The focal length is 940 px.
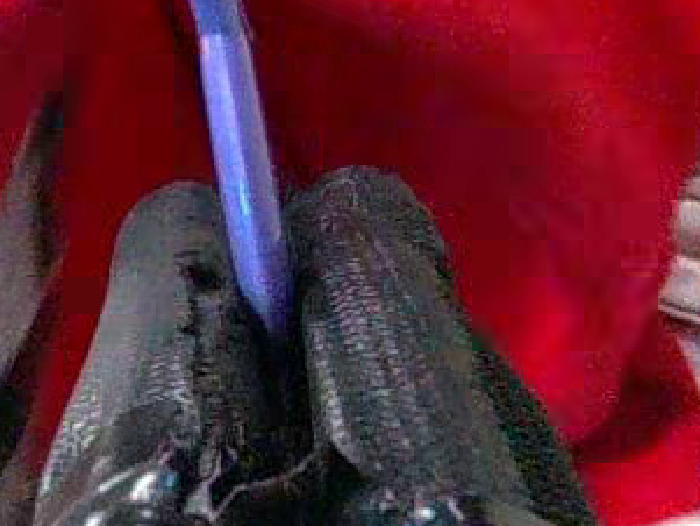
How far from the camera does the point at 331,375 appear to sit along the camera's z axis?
0.07 metres

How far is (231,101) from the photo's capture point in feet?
0.24

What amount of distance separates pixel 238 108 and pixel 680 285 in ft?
0.62

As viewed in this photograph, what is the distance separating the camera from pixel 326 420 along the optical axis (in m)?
0.07

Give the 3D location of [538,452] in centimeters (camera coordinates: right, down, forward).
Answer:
(1.2, 1.2, 6.6)

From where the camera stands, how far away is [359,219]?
0.08m

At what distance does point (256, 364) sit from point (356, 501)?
0.01m

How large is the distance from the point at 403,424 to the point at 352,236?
0.02 meters

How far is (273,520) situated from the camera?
6.4 cm

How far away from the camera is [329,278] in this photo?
0.243 ft

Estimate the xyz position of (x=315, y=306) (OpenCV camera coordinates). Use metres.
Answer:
(-0.003, 0.003, 0.073)

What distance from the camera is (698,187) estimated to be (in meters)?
0.24

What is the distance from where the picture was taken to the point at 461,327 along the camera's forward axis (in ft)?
0.24

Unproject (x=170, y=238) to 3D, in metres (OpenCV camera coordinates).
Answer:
(-0.015, -0.002, 0.079)

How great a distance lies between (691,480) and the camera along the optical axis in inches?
9.04

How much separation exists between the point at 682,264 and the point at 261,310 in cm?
19.0

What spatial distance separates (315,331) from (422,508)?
0.055 ft

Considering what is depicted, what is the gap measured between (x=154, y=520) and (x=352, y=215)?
1.31 inches
